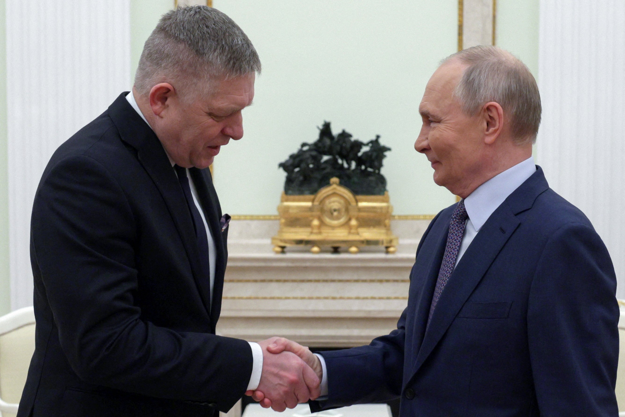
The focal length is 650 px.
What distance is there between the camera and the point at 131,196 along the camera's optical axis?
1.52 metres

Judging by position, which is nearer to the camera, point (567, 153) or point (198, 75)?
point (198, 75)

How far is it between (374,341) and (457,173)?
694 millimetres

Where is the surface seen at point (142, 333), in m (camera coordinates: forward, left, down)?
(1.51, 0.40, 0.29)

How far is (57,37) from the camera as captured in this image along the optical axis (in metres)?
4.47

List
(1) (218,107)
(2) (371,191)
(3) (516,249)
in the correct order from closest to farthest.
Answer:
1. (3) (516,249)
2. (1) (218,107)
3. (2) (371,191)

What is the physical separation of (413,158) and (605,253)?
3315 mm

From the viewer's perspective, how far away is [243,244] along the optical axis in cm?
452

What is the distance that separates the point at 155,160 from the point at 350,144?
2.76 metres

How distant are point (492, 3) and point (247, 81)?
10.9 feet

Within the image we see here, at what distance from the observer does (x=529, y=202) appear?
145 cm

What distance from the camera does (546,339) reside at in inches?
50.9

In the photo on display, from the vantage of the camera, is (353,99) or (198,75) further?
(353,99)

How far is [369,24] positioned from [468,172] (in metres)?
3.30

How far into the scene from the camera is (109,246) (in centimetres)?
146

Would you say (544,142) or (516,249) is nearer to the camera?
(516,249)

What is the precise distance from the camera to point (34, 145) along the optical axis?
4.48m

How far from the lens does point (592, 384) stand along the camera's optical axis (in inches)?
50.4

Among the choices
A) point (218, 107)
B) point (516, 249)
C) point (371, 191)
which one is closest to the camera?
point (516, 249)

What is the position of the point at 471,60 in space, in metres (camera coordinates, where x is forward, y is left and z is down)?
(1.55, -0.38, -0.35)

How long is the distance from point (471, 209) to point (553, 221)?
23cm

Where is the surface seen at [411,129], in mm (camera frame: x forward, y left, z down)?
(4633, -706, -561)

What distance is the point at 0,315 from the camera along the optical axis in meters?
4.66
